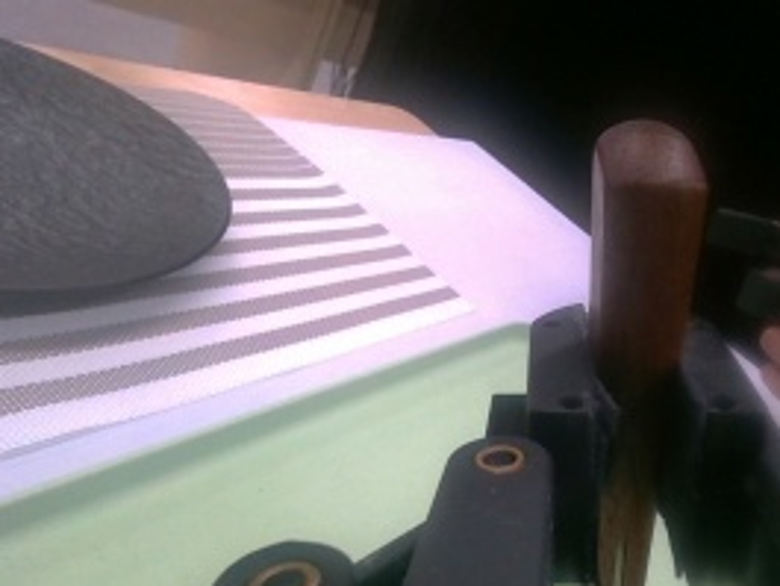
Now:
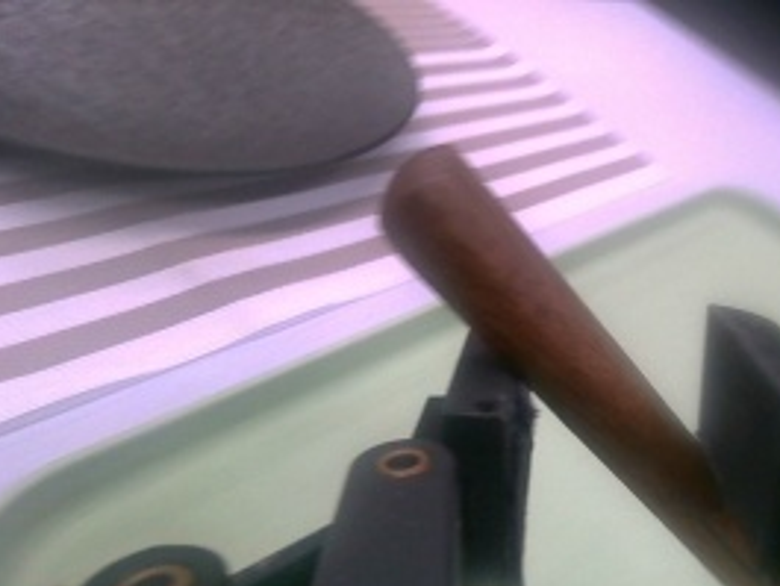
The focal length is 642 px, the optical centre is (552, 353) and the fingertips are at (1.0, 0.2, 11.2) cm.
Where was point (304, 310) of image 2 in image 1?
[77, 427]
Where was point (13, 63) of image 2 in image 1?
out of view
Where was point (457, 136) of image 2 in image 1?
[269, 261]
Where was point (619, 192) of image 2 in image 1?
[427, 321]
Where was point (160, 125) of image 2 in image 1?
out of view
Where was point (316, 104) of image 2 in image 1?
[119, 221]
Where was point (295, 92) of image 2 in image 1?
[100, 207]
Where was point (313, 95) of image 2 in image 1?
[118, 211]
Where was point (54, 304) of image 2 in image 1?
out of view
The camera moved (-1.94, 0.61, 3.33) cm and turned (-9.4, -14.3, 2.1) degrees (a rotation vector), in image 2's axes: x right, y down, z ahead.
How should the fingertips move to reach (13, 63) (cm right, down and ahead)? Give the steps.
Same point in image 1: out of view, so can't triangulate
Estimated depth ≈ 22.5 cm
Right of the camera ≈ -19.1 cm
Down from the camera ≈ -10.3 cm
Offset = (right, down, depth) - fingertips = (-19.1, -10.3, 22.5) - (1.0, 0.2, 11.2) = (-20.1, -10.5, 11.3) cm
If I closed now, would that point be between the fingertips? no
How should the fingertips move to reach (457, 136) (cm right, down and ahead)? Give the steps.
Same point in image 1: (269, 261)
Lens distortion: small
Corrected for the turn = (269, 261) rotated by (9.4, 14.3, -2.1) degrees = (434, 168)
Shift in y = 168 - 136 = 32 px
Pixels from centre = 168 - 353 = -185 px
Depth = (focal length · move down - pixels from centre · move ahead) / shift = (642 · 0.61 - (-185) · 3.33) / 32 = (391.62 - (-616.05)) / 32 = 1007.67 / 32 = 31.5 cm
Right of the camera = (x - centre x) · depth / focal length = (457 - 552) · 31.5 / 642 = -4.7 cm
Down from the camera = (y - centre y) · depth / focal length = (136 - 353) · 31.5 / 642 = -10.6 cm
Offset = (right, down, depth) - fingertips = (-4.7, -10.6, 31.5) - (1.0, 0.2, 11.2) = (-5.7, -10.8, 20.3) cm
If I closed now, would that point be between the fingertips? no
